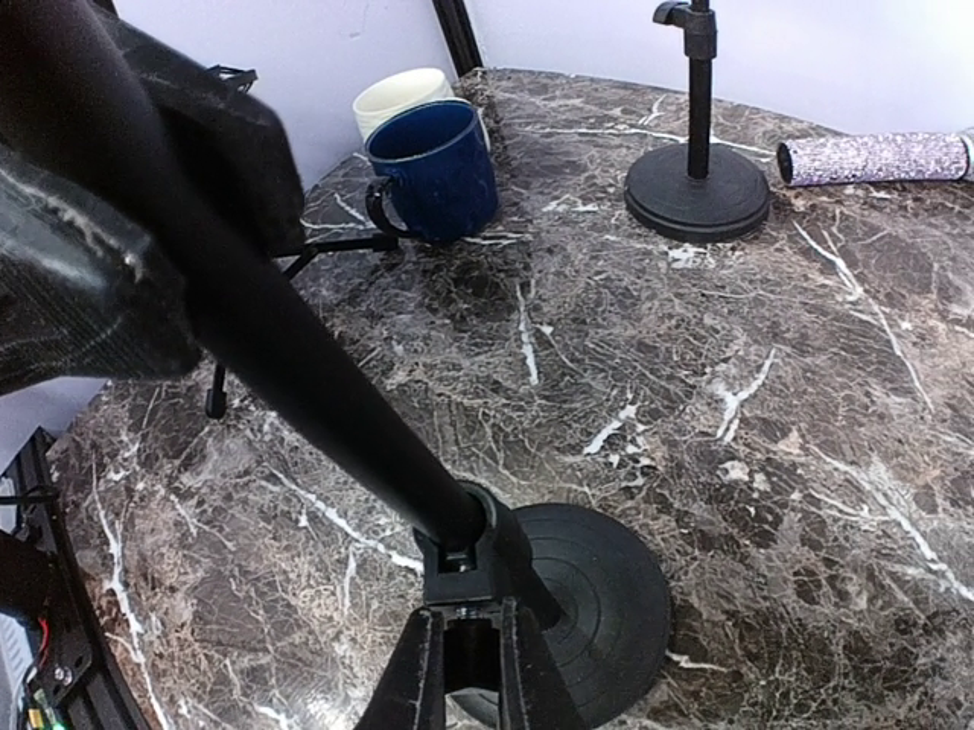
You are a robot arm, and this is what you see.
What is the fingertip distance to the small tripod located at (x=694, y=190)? 34.4 cm.
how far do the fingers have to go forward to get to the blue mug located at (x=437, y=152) 29.9 cm.
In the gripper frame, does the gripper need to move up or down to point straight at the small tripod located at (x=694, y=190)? Up.
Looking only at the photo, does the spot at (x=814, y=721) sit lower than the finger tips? Yes.
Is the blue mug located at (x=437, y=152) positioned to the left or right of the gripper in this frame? Left.
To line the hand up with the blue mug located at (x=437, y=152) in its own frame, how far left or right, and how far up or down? Left: 2.6 cm and up: 7.4 cm.
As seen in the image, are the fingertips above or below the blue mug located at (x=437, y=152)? Below.
